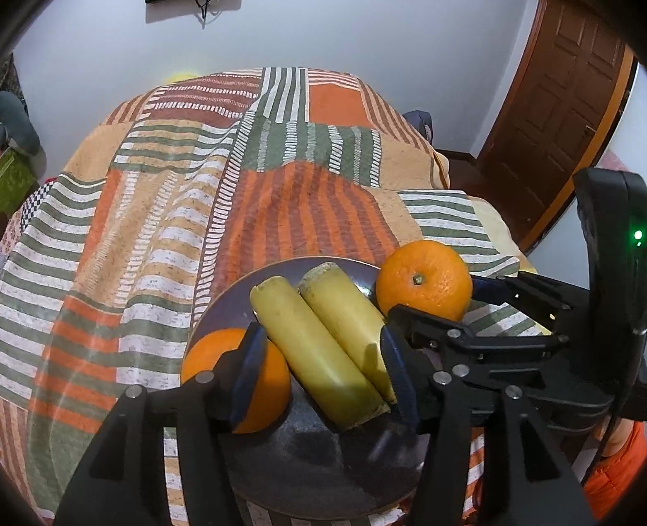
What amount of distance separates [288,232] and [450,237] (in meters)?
0.181

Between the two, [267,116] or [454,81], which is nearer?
[267,116]

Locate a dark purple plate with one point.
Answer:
(324, 464)

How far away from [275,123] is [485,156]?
6.673 ft

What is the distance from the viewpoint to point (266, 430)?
0.435ft

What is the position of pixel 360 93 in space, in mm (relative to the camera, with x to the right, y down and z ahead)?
(81, -369, 463)

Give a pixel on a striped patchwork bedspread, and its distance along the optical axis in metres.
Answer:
[283, 203], 0.254 metres

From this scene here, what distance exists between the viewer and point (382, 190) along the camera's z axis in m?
0.307

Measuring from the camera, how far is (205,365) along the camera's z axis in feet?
0.371

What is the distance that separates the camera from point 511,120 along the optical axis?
128.9 centimetres

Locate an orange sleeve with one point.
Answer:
[614, 485]

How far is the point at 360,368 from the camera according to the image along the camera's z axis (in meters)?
0.146

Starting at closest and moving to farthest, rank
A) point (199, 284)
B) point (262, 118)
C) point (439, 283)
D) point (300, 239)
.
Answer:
1. point (439, 283)
2. point (199, 284)
3. point (300, 239)
4. point (262, 118)

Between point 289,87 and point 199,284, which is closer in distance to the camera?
point 199,284

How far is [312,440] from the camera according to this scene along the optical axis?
0.132 m

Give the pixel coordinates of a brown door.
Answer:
(565, 120)

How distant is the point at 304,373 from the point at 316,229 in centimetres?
14.3

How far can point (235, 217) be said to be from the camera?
232 millimetres

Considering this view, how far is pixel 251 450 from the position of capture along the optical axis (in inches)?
4.75

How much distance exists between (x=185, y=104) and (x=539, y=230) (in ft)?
4.531

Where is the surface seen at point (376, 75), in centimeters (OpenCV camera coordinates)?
(28.0, -100.6, 107.4)
